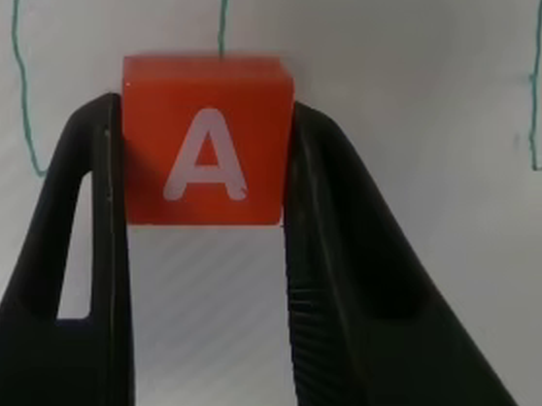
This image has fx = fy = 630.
Estimate the real-world distance between the pen-drawn square at (115, 43) and the block at (203, 138).
=> 3.1 centimeters
Estimate the real-world distance between the point at (189, 218) and the point at (26, 107).
=> 4.2 centimeters
Estimate the real-world distance between the point at (527, 311) and the point at (414, 115).
=> 6.3 centimeters
Estimate the real-world distance between the point at (476, 121) and the point at (541, 103).
=> 1.4 centimeters
How far does the pen-drawn square at (115, 43) lie from the point of view of this shot?
=> 12.1 centimeters
